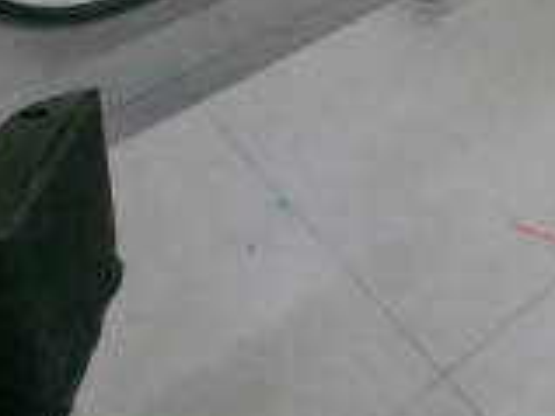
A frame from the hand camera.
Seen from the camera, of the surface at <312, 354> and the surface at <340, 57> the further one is the surface at <340, 57>.
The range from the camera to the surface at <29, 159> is 4 in.
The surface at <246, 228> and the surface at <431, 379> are 2 in apart.
